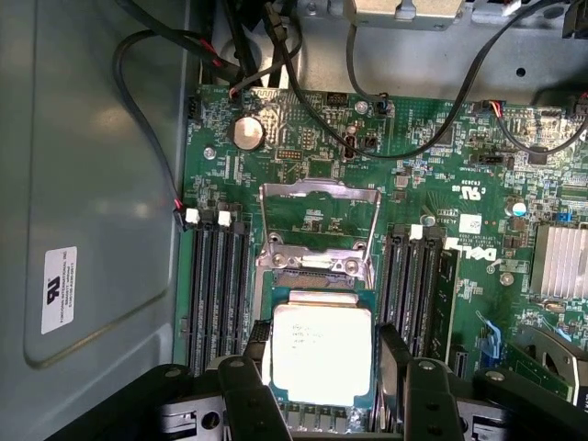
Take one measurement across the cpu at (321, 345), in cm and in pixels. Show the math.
True size ≈ 3.8 cm
Edge pixels: (318, 404), (324, 307)
Size in the image = √((324 − 318)² + (404 − 307)²) = 97 px
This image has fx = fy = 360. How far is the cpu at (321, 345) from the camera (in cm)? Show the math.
Distance = focal length × true size ÷ size in the image = 360 × 3.8 ÷ 97 = 14.1 cm
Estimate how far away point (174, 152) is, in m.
0.224
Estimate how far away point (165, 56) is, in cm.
20.1
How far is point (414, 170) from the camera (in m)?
0.226
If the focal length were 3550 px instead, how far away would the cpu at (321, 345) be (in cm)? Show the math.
Distance = focal length × true size ÷ size in the image = 3550 × 3.8 ÷ 97 = 139.1 cm
